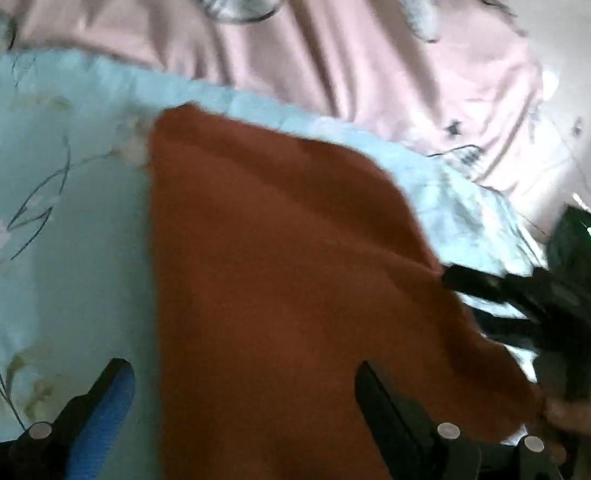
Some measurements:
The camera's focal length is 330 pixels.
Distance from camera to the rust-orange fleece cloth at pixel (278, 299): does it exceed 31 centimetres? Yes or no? No.
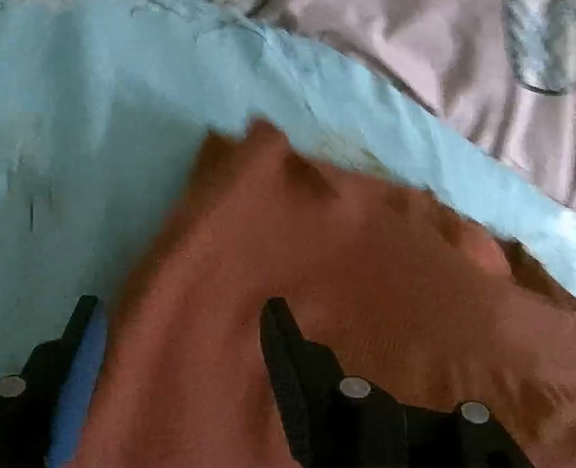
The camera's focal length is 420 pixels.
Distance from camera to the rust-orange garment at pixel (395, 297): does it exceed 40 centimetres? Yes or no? No.
